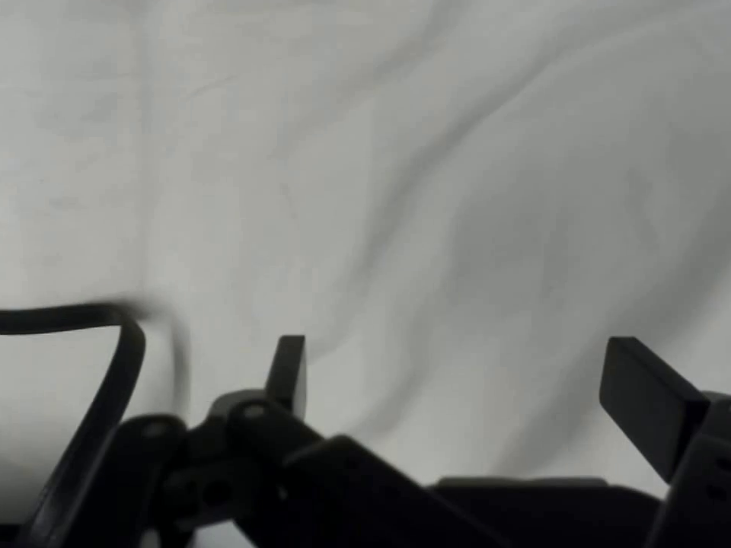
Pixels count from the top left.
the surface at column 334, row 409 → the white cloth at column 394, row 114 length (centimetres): 15.8
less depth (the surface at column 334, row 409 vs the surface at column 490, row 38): surface at column 490, row 38
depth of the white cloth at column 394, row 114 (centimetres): 27.4
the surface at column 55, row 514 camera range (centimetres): 23.2
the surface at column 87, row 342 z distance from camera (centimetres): 31.4
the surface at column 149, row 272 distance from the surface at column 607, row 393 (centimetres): 23.7
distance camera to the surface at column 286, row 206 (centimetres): 28.8
